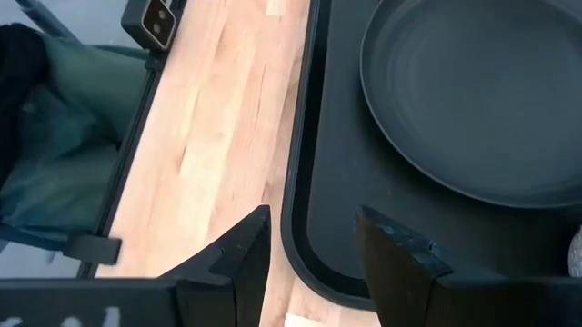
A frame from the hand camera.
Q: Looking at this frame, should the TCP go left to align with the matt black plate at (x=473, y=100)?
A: No
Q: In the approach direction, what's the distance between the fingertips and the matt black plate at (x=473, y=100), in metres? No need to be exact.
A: 0.18
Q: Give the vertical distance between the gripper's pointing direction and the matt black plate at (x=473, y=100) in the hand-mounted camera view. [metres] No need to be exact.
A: 0.02 up
